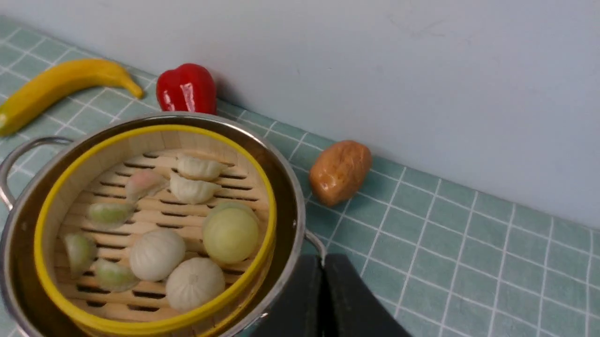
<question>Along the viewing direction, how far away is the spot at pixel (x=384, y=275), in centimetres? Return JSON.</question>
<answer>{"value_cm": 47.7}</answer>
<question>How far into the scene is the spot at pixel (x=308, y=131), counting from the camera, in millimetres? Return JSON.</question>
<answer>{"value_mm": 612}</answer>
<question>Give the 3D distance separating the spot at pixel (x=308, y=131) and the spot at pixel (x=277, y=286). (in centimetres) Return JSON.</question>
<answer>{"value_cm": 28.4}</answer>
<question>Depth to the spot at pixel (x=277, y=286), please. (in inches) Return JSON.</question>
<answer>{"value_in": 15.0}</answer>
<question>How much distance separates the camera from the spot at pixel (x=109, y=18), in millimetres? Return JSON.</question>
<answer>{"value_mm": 611}</answer>
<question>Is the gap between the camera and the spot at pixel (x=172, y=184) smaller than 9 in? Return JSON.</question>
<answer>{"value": false}</answer>
